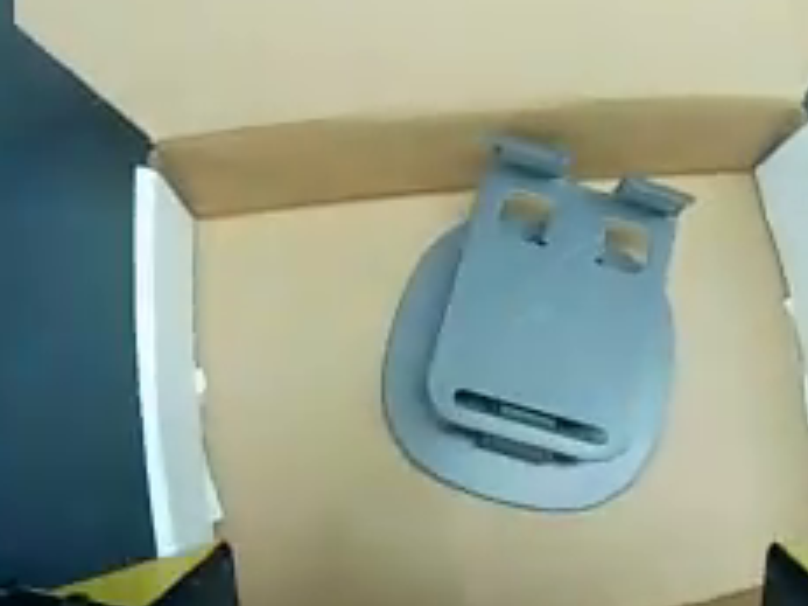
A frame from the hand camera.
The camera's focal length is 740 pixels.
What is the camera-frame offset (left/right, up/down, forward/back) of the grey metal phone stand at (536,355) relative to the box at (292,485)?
right: 70 millimetres, up: 38 millimetres and forward: 3 millimetres

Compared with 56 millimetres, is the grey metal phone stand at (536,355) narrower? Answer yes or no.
no

